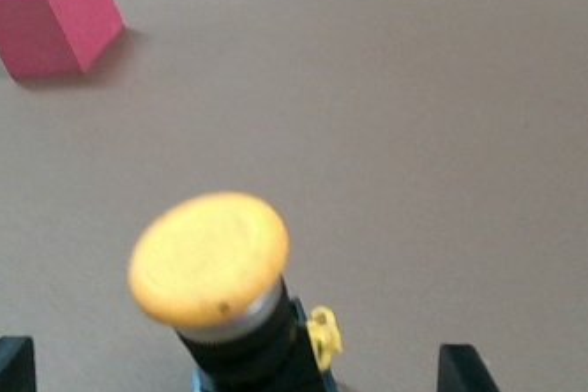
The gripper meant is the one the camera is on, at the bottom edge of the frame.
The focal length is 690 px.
the red foam cube at pixel column 50, row 16 relative to gripper:
13 centimetres to the left; 10 centimetres up; 25 centimetres forward
